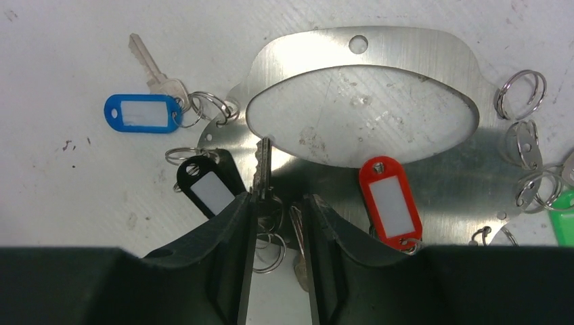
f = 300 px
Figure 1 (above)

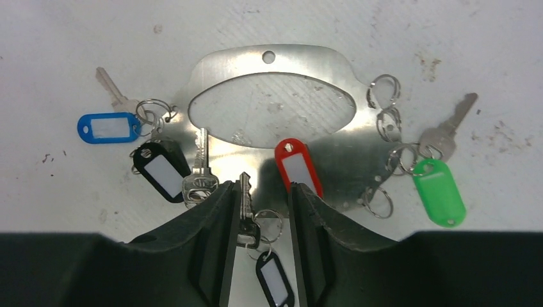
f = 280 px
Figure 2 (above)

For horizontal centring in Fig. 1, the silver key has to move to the right.
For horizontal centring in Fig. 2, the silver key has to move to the left.
